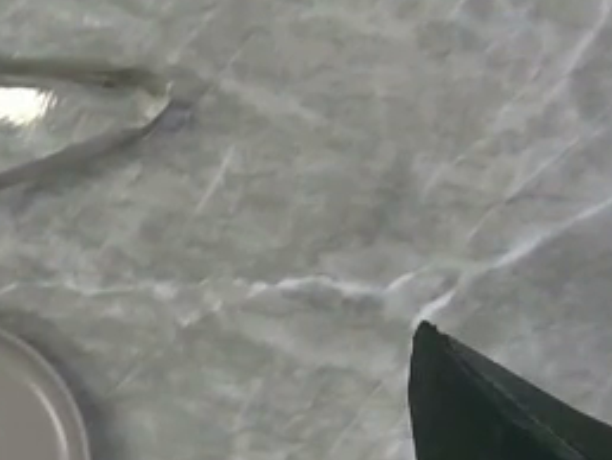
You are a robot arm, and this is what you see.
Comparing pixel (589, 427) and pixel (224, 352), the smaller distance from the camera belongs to pixel (589, 427).
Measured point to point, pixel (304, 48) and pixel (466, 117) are 6.7 cm apart.
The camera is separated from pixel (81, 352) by 34.9 cm.
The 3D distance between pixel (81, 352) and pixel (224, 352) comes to 5.4 cm.
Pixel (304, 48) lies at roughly 36.2 cm from the camera.
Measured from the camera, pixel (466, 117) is 36.8 cm away.
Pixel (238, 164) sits 35.8 cm from the camera.
